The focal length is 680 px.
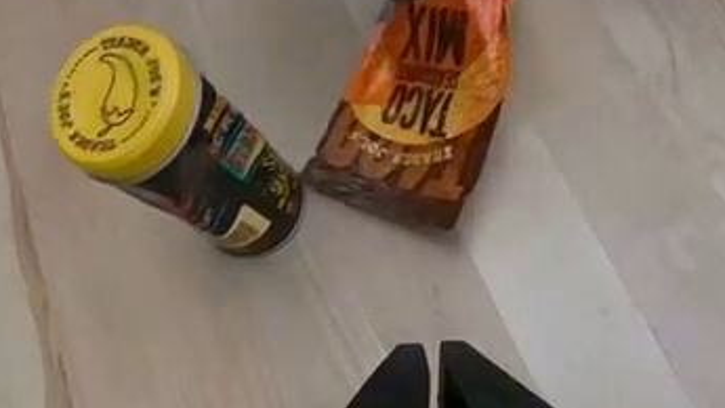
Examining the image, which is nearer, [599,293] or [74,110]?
[74,110]

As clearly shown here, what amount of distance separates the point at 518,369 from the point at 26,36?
31.5cm

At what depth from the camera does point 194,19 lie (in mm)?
351

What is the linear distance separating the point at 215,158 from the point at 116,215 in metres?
0.12

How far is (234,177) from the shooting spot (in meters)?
0.24

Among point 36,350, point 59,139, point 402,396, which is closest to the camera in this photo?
point 402,396

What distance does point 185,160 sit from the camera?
0.21m

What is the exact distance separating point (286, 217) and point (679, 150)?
0.16 meters

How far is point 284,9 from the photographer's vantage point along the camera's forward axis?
338mm

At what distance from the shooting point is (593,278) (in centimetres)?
25.7

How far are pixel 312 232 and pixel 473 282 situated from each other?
0.240 ft

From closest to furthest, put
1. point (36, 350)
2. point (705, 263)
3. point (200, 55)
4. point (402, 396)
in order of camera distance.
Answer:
point (402, 396) < point (705, 263) < point (36, 350) < point (200, 55)

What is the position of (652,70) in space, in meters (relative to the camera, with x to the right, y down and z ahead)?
(0.118, -0.054, 0.279)

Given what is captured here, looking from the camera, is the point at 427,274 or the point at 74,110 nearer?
the point at 74,110

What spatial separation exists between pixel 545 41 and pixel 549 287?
0.11 m

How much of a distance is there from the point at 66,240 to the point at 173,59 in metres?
0.16

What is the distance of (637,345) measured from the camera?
0.802 ft

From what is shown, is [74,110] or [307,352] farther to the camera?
[307,352]

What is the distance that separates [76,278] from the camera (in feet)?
1.04

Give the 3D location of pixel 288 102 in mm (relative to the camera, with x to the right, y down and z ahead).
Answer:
(-34, -47, 319)

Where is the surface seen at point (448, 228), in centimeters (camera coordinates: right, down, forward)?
(3.5, 1.0, 27.3)

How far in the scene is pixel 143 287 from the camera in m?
0.31

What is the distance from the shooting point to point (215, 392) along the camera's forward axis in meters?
0.28
